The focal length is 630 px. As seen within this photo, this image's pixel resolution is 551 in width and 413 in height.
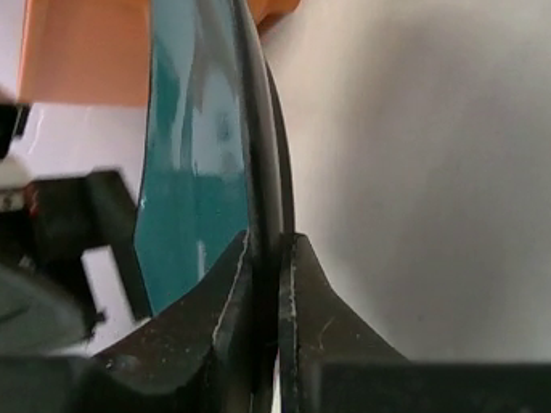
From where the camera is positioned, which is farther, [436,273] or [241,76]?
[436,273]

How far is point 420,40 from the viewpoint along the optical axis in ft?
0.957

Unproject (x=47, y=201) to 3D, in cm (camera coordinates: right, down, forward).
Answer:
(-13.6, -0.3, 37.9)

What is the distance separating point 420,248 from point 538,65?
9.8 cm

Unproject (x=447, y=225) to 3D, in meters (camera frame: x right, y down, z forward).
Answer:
(0.073, 0.008, 0.266)

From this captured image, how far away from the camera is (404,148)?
11.77 inches

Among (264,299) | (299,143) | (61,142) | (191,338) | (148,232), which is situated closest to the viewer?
(191,338)

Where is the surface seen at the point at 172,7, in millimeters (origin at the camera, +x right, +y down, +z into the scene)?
(-30, -58, 182)

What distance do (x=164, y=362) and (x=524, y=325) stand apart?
7.08 inches

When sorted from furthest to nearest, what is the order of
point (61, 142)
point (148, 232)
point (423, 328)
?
1. point (61, 142)
2. point (423, 328)
3. point (148, 232)

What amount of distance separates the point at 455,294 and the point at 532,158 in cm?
6.6

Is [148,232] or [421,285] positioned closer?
[148,232]

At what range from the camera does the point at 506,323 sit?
0.753 feet

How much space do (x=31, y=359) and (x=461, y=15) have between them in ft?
0.854

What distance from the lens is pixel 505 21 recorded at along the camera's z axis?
239mm

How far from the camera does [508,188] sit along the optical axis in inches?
9.19

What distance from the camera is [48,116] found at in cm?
76.2

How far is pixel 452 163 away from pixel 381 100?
70 mm

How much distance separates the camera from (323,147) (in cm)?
37.8

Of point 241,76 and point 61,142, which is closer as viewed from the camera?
point 241,76

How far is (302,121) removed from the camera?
41.0 cm

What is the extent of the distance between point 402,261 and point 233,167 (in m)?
0.161

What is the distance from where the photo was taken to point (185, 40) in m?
0.176
